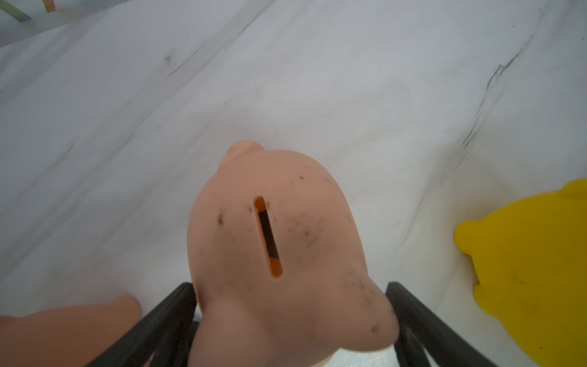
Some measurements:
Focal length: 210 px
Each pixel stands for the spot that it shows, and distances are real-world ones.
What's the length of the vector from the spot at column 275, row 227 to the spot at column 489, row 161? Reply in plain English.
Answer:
About 22.4 centimetres, straight-line.
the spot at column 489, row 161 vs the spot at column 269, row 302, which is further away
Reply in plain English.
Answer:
The spot at column 489, row 161 is further away.
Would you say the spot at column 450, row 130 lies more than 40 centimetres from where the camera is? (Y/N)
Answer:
N
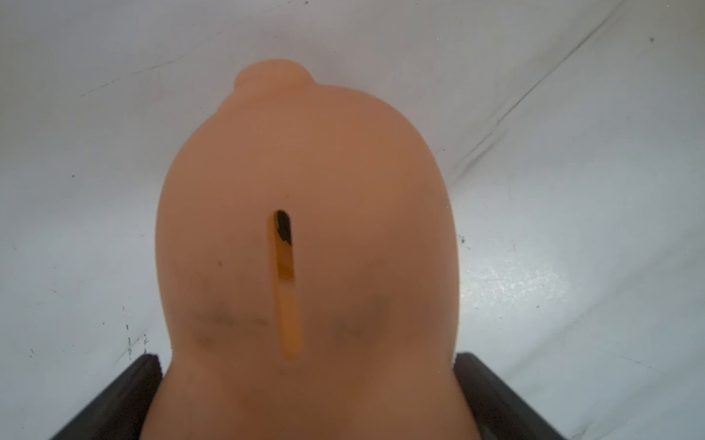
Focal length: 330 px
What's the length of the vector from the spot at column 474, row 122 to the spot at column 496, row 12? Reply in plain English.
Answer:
About 4.6 centimetres, straight-line.
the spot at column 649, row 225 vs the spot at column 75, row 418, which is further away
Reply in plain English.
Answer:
The spot at column 649, row 225 is further away.
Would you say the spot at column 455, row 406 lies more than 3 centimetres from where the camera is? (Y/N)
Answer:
Y
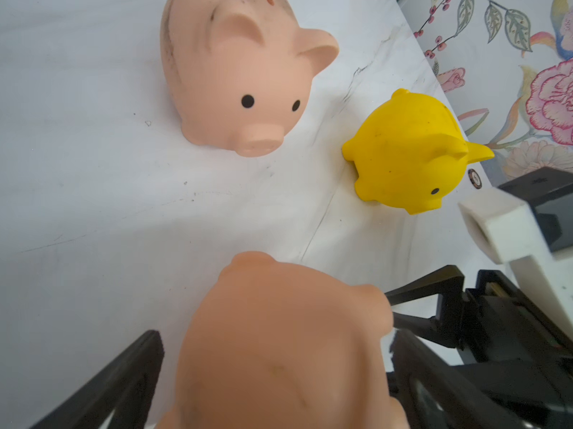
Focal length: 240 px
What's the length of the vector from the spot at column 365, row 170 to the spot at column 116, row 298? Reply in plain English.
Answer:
About 24.1 centimetres, straight-line.
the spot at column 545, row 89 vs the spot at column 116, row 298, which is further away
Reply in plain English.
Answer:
The spot at column 545, row 89 is further away.
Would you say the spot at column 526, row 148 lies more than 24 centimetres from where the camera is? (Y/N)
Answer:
Y
